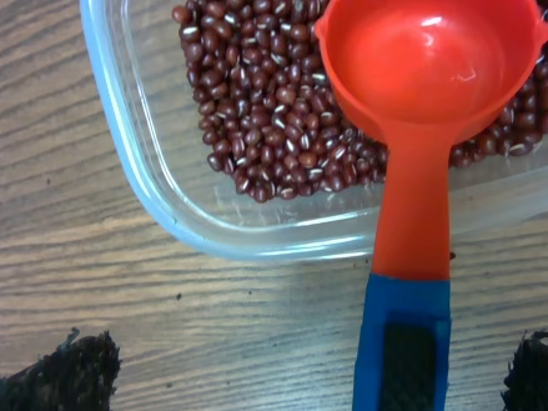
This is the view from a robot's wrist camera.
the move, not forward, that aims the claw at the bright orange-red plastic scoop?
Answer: Right 1.5in; up 2.5in
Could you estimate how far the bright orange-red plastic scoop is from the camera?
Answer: 5.5in
